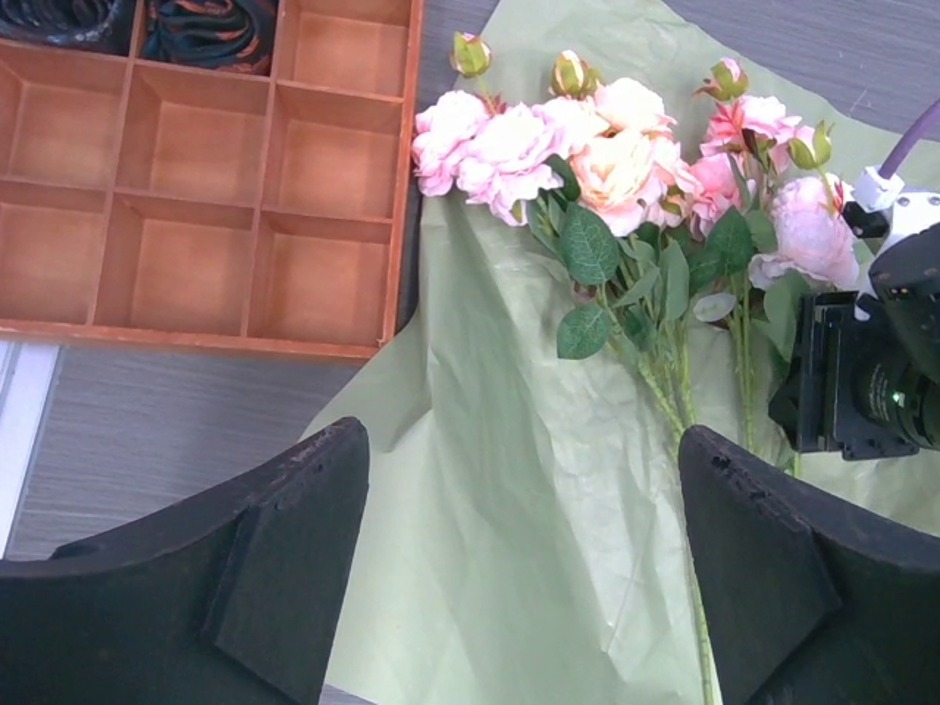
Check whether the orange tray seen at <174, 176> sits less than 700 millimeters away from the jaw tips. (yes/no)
Yes.

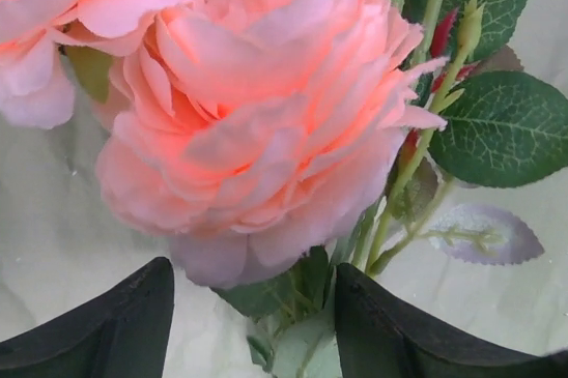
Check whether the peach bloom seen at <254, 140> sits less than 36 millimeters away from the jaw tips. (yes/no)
No.

